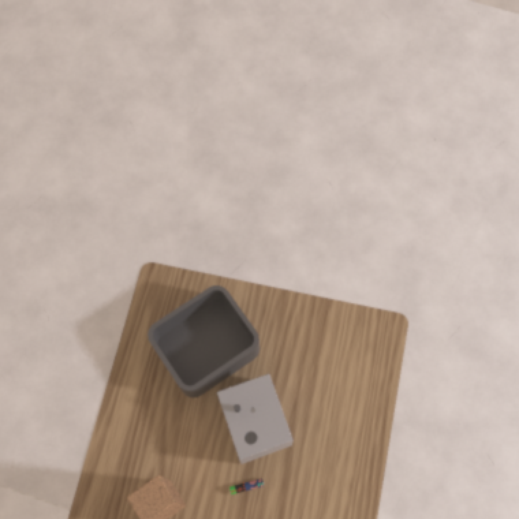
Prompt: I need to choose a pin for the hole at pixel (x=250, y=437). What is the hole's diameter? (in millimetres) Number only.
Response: 17

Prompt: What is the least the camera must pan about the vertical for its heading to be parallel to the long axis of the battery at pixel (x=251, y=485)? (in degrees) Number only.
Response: 80

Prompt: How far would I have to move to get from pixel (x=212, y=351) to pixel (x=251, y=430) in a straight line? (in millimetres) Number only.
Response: 139

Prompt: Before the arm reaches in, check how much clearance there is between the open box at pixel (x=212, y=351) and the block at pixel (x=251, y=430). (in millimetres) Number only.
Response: 20

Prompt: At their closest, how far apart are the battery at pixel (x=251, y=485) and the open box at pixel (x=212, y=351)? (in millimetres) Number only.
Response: 126

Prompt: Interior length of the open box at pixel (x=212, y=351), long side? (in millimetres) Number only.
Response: 111

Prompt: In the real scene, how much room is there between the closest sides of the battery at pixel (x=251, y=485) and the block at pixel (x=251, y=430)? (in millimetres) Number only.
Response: 24

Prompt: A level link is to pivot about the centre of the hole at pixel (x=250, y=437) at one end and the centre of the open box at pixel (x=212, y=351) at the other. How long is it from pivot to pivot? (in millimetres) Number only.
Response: 147

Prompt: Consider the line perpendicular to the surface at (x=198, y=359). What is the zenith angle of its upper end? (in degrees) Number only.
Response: 0

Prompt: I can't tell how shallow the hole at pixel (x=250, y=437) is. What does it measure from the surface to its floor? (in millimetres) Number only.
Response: 11

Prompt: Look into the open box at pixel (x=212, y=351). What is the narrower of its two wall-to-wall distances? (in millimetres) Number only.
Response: 93

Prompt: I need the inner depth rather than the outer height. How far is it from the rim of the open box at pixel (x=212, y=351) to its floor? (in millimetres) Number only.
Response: 48

